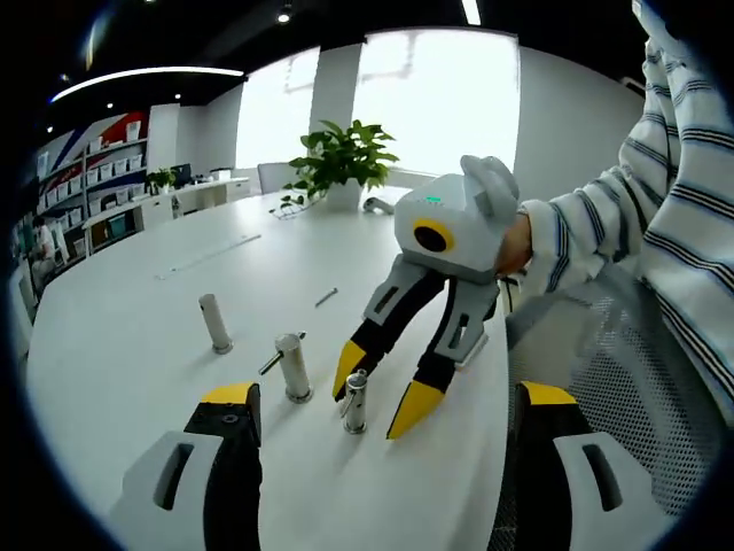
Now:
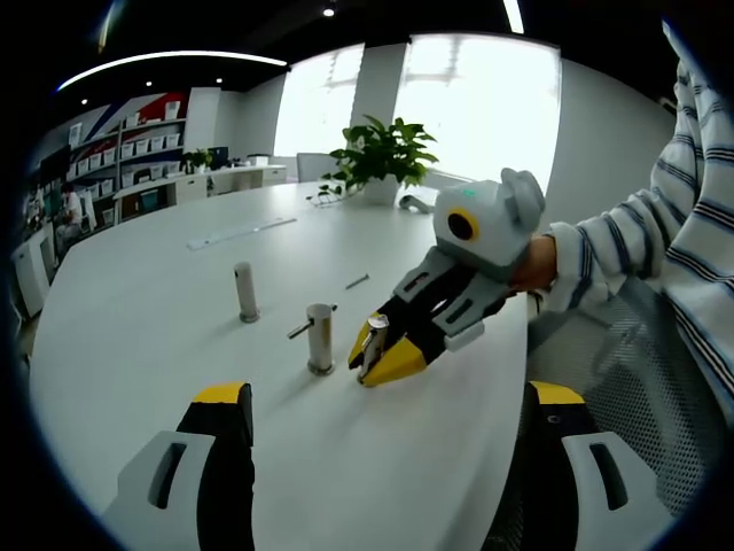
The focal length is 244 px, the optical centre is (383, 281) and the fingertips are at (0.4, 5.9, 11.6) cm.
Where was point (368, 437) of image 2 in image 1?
[359, 463]
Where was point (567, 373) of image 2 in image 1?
[548, 357]
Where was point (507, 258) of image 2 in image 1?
[488, 262]
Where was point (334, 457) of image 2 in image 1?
[329, 485]
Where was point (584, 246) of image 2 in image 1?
[559, 223]
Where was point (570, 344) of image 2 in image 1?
[549, 328]
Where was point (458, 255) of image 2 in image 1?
[429, 264]
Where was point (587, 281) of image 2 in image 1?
[565, 261]
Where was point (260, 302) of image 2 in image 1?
[230, 330]
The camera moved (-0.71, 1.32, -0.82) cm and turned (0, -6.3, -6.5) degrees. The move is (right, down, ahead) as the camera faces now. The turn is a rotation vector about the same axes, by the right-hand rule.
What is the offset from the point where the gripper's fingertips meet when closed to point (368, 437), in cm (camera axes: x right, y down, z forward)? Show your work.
Same point in image 1: (359, 463)
Lens distortion: too large to triangulate
Depth by eye ≈ 15.4 cm
Right of the camera ≈ -1.1 cm
Down from the camera ≈ 11.7 cm
Offset = (right, down, depth) - fingertips = (-1.1, 11.7, 15.4) - (0.4, 5.9, 11.6) = (-1.5, 5.8, 3.8) cm
Between the fingers? no
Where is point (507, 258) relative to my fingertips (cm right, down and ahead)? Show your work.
Same point in image 1: (488, 262)
Lens distortion: too large to triangulate
Depth by eye ≈ 15.5 cm
Right of the camera ≈ 8.7 cm
Down from the camera ≈ -1.6 cm
Offset = (right, down, depth) - fingertips = (8.7, -1.6, 15.5) - (0.4, 5.9, 11.6) = (8.3, -7.5, 3.9) cm
Between the fingers? no
